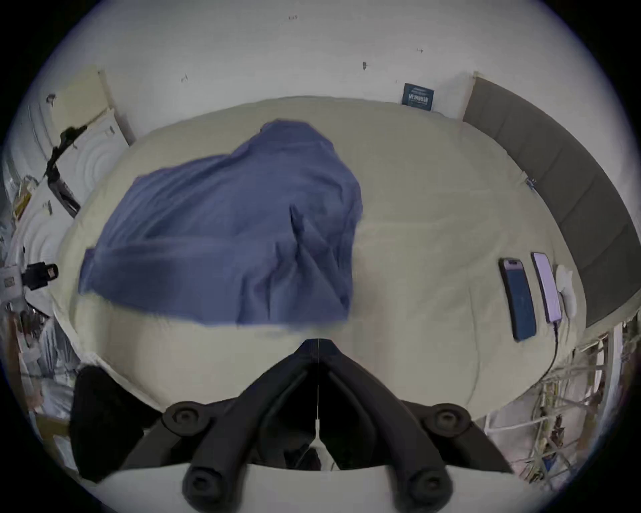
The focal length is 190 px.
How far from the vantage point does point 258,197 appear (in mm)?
287

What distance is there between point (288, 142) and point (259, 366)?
0.391 m

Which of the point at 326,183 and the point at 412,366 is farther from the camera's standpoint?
the point at 326,183

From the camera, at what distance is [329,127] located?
451 mm

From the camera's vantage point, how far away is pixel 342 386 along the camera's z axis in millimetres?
64

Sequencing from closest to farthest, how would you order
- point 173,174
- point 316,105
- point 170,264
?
point 170,264 → point 173,174 → point 316,105

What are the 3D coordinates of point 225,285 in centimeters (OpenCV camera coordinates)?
(-12.2, 3.6, 22.2)

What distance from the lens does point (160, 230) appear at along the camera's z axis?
0.872 feet

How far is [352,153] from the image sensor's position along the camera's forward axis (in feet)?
1.209

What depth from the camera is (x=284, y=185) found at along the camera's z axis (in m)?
0.296

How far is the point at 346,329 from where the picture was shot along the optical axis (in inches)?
7.87

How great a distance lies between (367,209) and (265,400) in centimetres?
27.9

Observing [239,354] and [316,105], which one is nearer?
[239,354]

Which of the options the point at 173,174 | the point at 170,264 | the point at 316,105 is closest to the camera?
the point at 170,264

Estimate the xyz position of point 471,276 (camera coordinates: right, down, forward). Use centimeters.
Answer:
(22.7, 2.9, 22.5)

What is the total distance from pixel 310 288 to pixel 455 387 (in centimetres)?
22.2

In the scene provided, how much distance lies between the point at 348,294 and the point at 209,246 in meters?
0.207

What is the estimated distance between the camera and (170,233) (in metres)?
0.264

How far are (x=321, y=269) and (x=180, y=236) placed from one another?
24.1 centimetres

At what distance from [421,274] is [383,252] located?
0.197ft

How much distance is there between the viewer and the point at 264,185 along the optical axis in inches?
11.72

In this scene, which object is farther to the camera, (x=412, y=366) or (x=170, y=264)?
(x=170, y=264)

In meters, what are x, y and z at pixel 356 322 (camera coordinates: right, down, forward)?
(0.040, 0.073, 0.203)
